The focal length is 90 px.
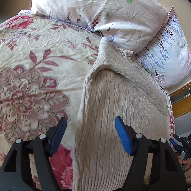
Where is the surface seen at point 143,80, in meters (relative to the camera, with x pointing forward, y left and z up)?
(0.267, -0.158, 0.048)

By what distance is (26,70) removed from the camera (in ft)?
0.39

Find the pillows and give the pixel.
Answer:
(128, 22)

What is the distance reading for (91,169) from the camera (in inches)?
4.10

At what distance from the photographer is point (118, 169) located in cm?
12.6

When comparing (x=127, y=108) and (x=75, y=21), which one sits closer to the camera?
(x=127, y=108)

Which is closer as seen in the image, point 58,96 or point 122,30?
point 58,96

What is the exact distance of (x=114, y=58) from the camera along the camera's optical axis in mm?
250

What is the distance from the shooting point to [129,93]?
0.23 metres

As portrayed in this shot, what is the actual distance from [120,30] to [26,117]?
36.2cm

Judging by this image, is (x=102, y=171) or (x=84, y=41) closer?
(x=102, y=171)

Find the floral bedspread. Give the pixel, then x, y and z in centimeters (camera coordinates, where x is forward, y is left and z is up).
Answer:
[22,61], at (12.1, 13.6, 6.5)

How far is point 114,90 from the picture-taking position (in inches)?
8.02

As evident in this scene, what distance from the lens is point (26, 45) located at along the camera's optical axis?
138 mm

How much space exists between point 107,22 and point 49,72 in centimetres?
26.9

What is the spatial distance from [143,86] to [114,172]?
0.846 ft

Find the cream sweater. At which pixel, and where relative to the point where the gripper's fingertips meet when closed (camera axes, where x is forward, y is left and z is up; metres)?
(118, 111), offset (0.053, -0.055, 0.002)

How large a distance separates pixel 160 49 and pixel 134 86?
27.6cm

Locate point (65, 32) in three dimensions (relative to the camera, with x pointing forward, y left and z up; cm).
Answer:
(21.8, 8.9, 19.5)

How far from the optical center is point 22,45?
13.1 cm
